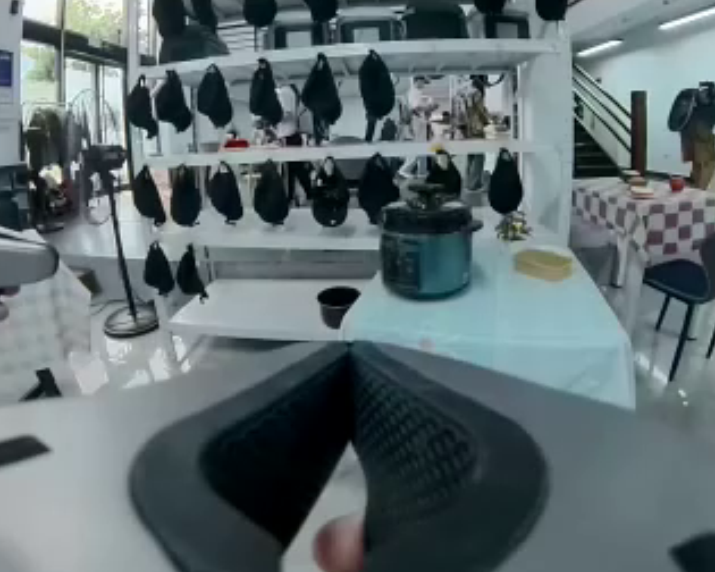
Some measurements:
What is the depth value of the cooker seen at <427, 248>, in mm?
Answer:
Its depth is about 815 mm.
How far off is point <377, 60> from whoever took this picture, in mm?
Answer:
It's about 1115 mm away.
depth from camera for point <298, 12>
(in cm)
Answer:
Depth: 123.2 cm.
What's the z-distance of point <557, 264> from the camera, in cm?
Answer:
About 97.2 cm from the camera.
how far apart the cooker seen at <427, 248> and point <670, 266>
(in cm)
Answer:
131.0 cm
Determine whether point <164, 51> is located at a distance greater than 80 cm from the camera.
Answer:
Yes
